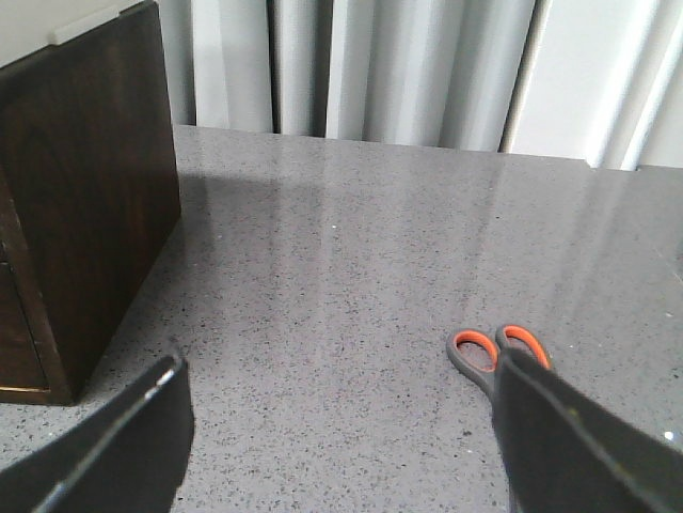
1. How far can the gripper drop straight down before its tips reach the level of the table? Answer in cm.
about 19.8 centimetres
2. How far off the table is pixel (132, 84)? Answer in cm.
about 16.1 centimetres
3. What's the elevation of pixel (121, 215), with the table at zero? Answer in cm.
about 8.1 centimetres
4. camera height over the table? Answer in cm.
about 28.9 centimetres
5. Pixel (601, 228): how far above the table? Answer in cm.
about 0.0 centimetres
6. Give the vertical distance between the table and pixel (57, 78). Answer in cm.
about 19.4 centimetres
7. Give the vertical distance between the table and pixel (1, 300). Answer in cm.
about 9.0 centimetres
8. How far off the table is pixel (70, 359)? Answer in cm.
about 3.5 centimetres
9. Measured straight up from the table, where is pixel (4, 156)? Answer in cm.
about 17.6 centimetres
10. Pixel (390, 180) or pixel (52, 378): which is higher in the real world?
pixel (52, 378)
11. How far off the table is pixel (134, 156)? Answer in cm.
about 11.0 centimetres
